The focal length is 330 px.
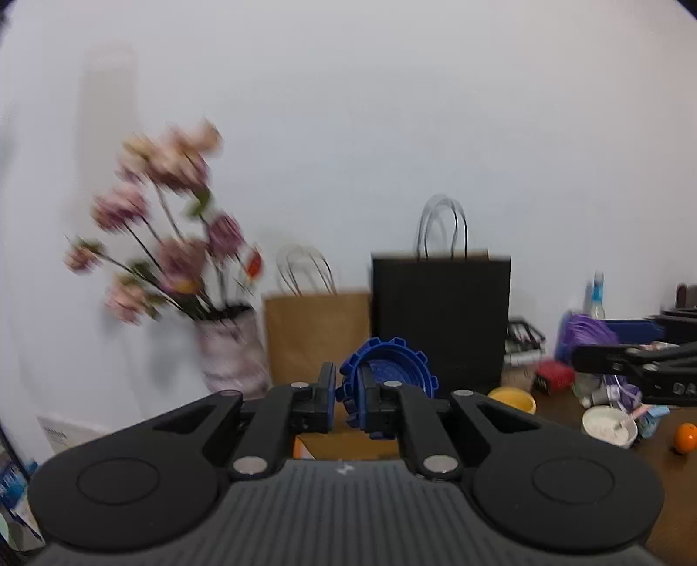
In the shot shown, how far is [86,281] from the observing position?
0.620m

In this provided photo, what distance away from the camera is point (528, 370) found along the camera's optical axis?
620mm

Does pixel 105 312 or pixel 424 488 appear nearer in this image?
pixel 424 488

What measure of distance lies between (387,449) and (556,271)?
57.1 centimetres

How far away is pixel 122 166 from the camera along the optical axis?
0.363 metres

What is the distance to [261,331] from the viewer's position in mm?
652

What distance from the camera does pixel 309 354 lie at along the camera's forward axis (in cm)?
62.2

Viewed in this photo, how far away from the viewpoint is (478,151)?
0.602 meters

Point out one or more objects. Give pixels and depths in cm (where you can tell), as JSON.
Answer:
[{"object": "blue toothed cap", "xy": [387, 375]}, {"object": "orange", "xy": [684, 437]}, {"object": "yellow cup", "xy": [514, 398]}, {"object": "white bowl", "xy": [610, 424], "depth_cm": 42.3}]

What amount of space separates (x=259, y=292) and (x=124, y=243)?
1.129 ft

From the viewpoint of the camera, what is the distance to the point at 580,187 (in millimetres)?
627

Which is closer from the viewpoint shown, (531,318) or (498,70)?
(498,70)

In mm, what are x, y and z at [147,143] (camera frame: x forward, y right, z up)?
(373, -291, 215)

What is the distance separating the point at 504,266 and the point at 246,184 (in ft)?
1.698

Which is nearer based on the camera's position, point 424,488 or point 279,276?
point 424,488

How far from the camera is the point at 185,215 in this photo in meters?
0.601

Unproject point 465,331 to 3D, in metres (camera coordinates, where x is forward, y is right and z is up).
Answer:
(0.575, 0.218, -0.075)

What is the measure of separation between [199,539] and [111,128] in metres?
0.837
